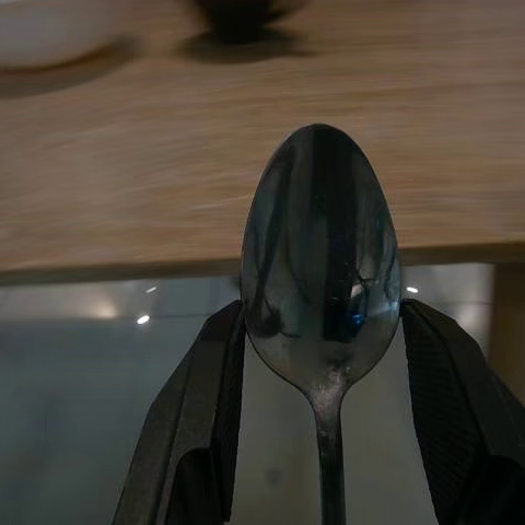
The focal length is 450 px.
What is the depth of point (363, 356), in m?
0.099
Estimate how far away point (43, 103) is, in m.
0.290
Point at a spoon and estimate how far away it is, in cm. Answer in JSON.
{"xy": [321, 263], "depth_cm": 9.8}
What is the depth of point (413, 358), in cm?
9.9
